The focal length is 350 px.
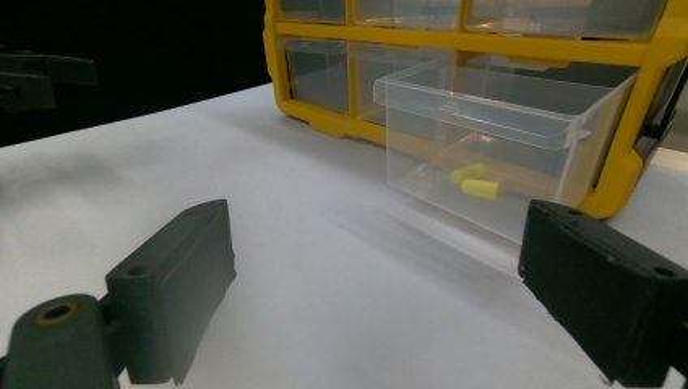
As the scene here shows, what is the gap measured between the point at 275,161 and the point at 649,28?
0.983ft

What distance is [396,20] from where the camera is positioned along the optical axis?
30.9 cm

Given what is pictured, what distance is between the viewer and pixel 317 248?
0.24 metres

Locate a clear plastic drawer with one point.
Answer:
(495, 146)

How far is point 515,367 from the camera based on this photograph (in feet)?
0.53

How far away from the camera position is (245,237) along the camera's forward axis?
258mm

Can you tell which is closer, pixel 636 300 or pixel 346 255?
pixel 636 300

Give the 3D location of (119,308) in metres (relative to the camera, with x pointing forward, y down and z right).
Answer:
(0.062, 0.020, -0.040)

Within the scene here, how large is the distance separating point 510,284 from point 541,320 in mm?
27

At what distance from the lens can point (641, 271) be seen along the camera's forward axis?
0.06 metres

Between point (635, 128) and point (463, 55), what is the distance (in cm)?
12.4

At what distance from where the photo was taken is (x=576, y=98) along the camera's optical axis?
8.63 inches

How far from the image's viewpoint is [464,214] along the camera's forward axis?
223 millimetres

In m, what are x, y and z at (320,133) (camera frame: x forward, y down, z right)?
(0.421, -0.072, -0.027)

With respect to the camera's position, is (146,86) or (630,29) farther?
(146,86)

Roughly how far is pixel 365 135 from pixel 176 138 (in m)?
0.24

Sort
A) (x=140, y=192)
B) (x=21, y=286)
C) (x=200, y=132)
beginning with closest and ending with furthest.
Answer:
(x=21, y=286), (x=140, y=192), (x=200, y=132)

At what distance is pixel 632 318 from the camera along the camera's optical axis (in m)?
0.06
